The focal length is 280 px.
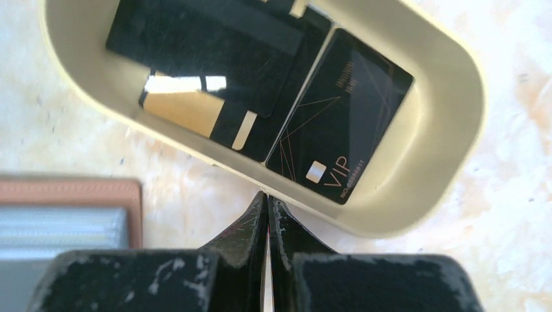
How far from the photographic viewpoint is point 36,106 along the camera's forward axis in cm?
14.0

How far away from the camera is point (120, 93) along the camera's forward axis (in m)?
0.138

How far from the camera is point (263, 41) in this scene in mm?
145

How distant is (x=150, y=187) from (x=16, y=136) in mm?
69

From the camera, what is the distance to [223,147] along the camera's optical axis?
149 mm

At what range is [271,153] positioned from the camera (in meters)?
0.154

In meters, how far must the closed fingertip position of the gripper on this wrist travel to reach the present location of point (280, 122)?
0.040

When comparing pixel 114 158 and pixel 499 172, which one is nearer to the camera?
pixel 114 158

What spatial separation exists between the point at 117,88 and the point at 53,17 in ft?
0.118

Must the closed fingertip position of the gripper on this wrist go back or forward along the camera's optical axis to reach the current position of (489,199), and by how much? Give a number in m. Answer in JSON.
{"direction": "forward", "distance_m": 0.046}

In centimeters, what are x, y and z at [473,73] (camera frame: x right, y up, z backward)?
(10.0, 4.3, -14.2)

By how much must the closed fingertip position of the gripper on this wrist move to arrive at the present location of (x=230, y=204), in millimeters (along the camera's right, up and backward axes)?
(-23, -7, -16)

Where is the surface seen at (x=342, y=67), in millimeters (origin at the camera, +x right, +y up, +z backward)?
(36, 50, -154)

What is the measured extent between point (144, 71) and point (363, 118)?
0.391 ft

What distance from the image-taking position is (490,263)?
20.5 cm

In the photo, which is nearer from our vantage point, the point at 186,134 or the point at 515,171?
the point at 186,134

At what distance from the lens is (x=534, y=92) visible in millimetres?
186

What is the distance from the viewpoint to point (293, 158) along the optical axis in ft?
0.514

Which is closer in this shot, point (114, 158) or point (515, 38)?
point (114, 158)

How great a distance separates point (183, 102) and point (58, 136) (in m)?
0.068

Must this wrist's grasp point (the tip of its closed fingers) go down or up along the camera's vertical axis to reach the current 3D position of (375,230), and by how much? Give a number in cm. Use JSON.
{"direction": "down", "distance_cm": 1.9}

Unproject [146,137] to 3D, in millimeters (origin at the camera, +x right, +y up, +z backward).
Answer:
(-70, 11, -151)

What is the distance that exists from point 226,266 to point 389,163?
0.156 m

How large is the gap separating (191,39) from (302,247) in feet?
0.376

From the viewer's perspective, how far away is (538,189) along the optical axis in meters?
0.201
